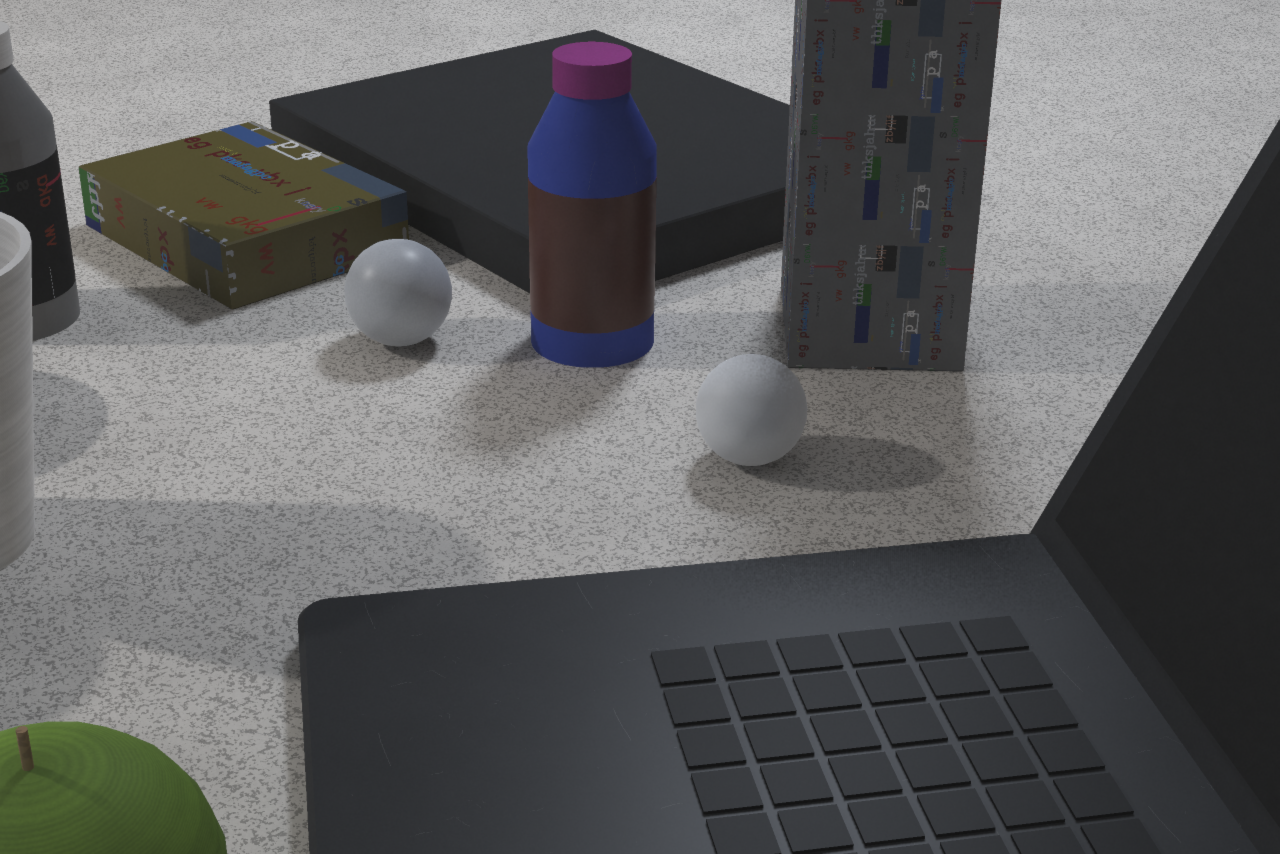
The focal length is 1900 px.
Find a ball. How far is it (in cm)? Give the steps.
Position in the image: (751, 410)
Opposite edges: (751, 354), (751, 465)
Size in pixels = 465 - 354 = 111 px
Actual size ≈ 3.9 cm
Distance from the camera = focal length × actual size / size in pixels = 1900 × 3.9 / 111 = 66.8 cm
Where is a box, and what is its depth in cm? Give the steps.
Position in the image: (241, 211)
Opposite edges: (123, 245), (380, 179)
Size in pixels = √((380 - 123)² + (245 - 179)²) = 265 px
Actual size ≈ 11.8 cm
Distance from the camera = focal length × actual size / size in pixels = 1900 × 11.8 / 265 = 84.6 cm
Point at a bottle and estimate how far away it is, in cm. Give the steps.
Position in the image: (592, 213)
Opposite edges: (592, 42), (592, 367)
Size in pixels = 367 - 42 = 325 px
Actual size ≈ 12.6 cm
Distance from the camera = focal length × actual size / size in pixels = 1900 × 12.6 / 325 = 73.7 cm
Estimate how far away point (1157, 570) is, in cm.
55.5
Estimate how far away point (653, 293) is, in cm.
75.6
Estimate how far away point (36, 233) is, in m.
0.749
